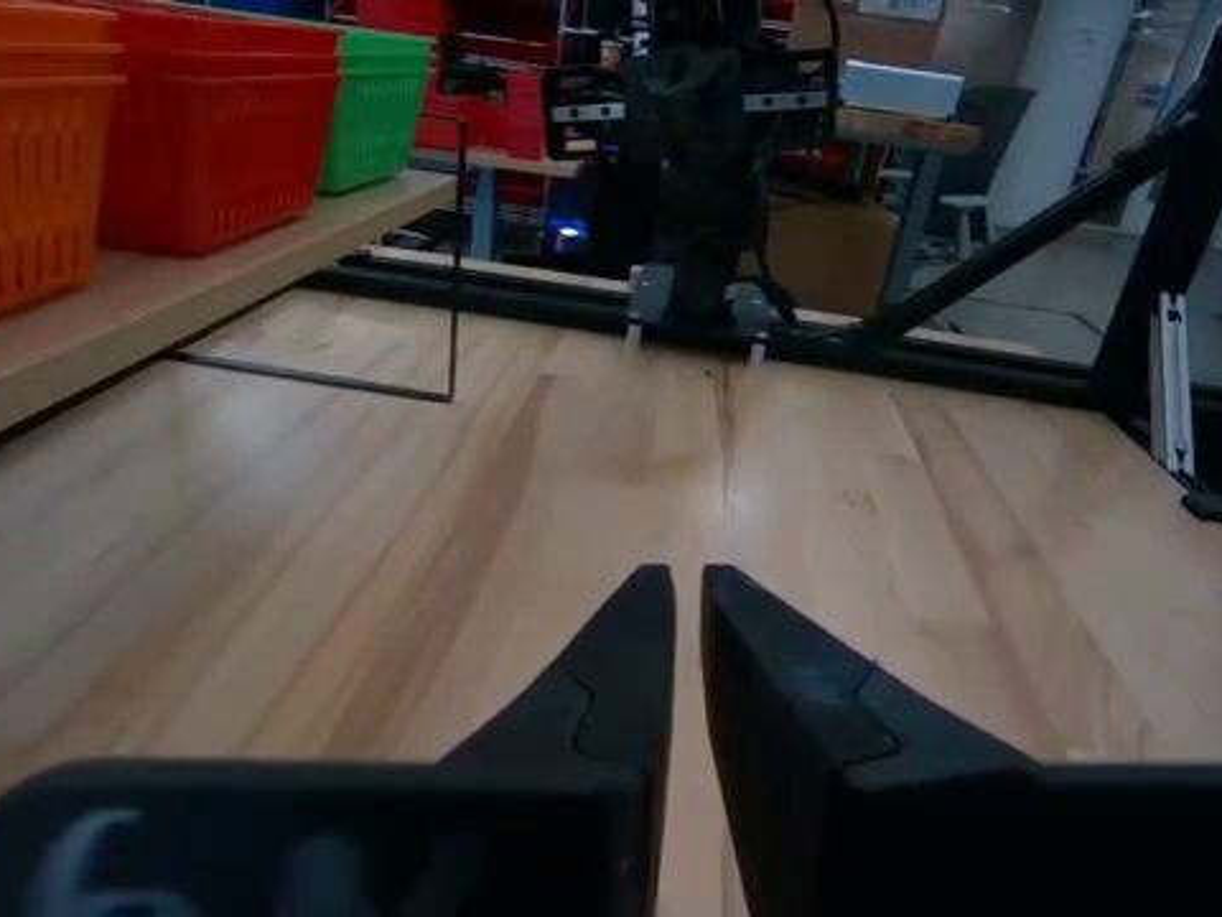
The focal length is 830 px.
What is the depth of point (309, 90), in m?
0.318
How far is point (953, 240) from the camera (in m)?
3.920
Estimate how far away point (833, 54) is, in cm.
49.0
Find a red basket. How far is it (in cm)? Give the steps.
Position in the image: (220, 138)
Edge pixels: (217, 248), (219, 78)
Size in the image = sqrt((219 - 217)**2 + (248 - 78)**2) = 170 px
Physical size ~ 5.6 cm
Depth = focal length * physical size / size in the image = 830 * 5.6 / 170 = 27.3 cm
